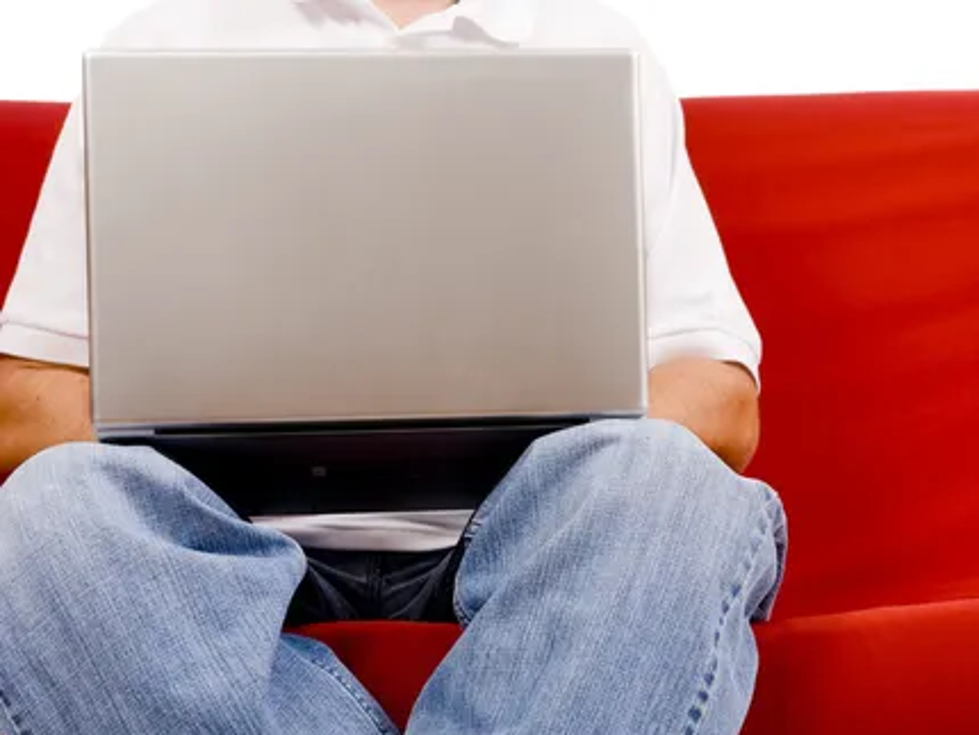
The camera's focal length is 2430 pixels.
Input: how wide would u say the silver laptop at pixel 363,265 is
In m, please. A rough figure will do. Tell me briefly.
Output: About 0.4 m, judging by the image.
Input: Depth estimate for the silver laptop at pixel 363,265, please. In m, please. A rough figure will do. Tell me briefly.
Output: About 1.6 m.
